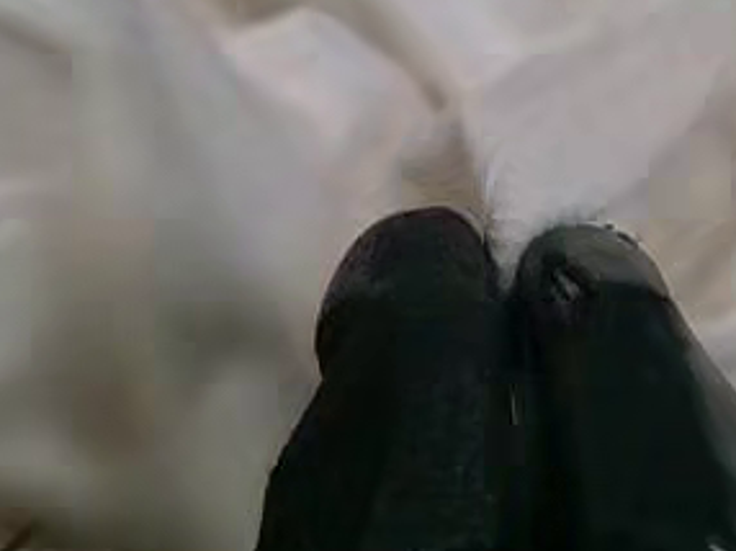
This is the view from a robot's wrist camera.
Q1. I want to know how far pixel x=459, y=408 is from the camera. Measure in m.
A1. 0.068 meters or so.

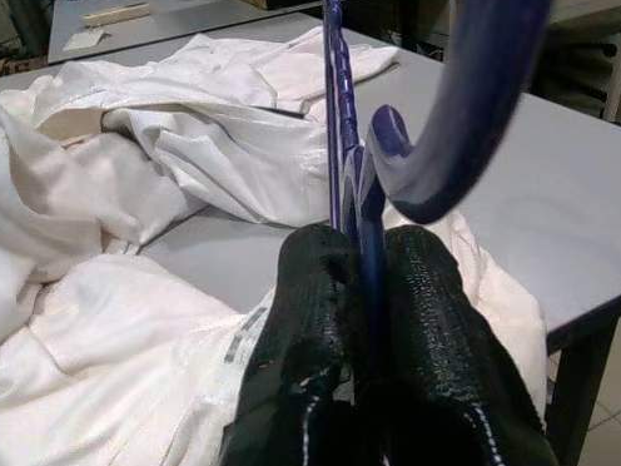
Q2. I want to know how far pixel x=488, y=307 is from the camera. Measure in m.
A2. 0.219 meters or so.

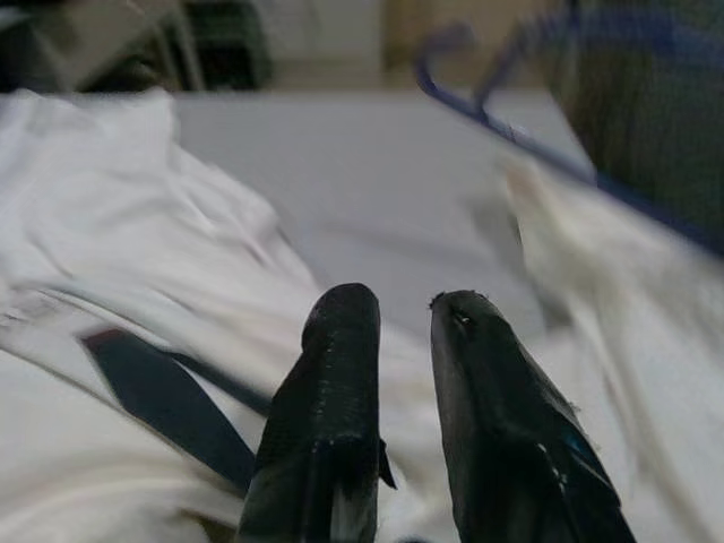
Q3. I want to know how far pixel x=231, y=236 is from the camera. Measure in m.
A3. 0.276 meters or so.

